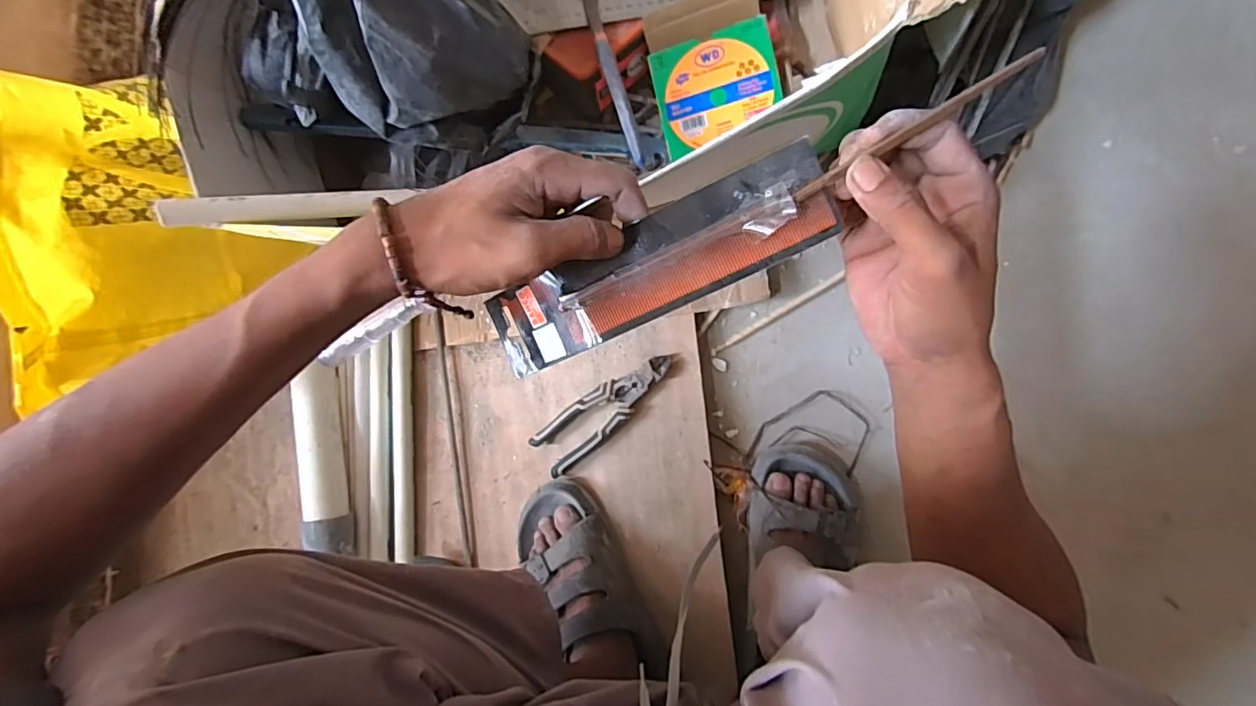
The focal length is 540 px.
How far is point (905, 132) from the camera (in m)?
0.252
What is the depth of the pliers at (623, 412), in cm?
61.8
